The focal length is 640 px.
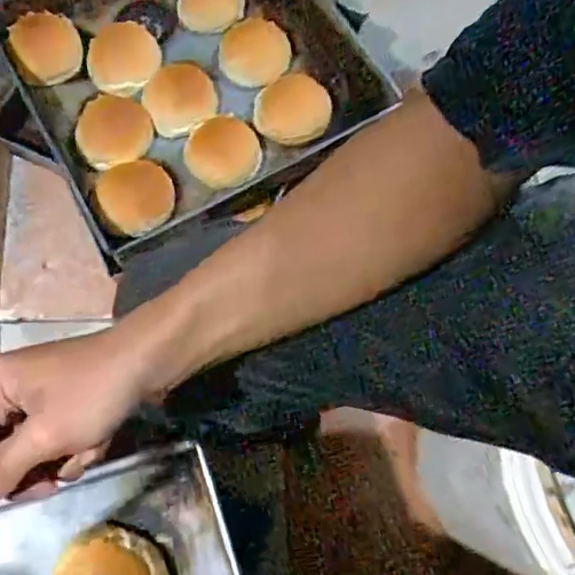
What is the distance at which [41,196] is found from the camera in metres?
0.913

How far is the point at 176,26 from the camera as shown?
0.930 meters

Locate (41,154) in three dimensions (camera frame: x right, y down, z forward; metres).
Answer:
(-0.347, -0.189, 0.853)

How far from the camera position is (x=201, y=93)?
90.5 centimetres

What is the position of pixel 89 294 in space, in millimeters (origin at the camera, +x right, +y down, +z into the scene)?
(-292, 10, 911)

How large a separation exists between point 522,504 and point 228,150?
52.6 cm

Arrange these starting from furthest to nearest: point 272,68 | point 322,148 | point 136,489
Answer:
point 272,68
point 322,148
point 136,489

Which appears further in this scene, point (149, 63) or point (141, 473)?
point (149, 63)

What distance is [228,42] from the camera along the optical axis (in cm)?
86.6

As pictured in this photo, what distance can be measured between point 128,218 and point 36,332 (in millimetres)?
228

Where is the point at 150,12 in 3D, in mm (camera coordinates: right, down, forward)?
(-199, -399, 887)

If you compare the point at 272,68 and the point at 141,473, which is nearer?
the point at 141,473

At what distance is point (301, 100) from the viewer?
88.1 centimetres

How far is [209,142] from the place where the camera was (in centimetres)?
83.1

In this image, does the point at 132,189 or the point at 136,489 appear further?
the point at 132,189

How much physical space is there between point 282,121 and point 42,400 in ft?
2.115

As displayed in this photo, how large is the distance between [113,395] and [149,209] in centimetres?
54.3

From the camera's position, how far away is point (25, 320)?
0.883 metres

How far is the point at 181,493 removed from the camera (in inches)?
22.40

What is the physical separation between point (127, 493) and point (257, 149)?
1.577 ft

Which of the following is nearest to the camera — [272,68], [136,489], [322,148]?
[136,489]

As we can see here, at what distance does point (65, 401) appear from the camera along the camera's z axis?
30.5 centimetres

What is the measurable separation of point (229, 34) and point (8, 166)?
1.189ft
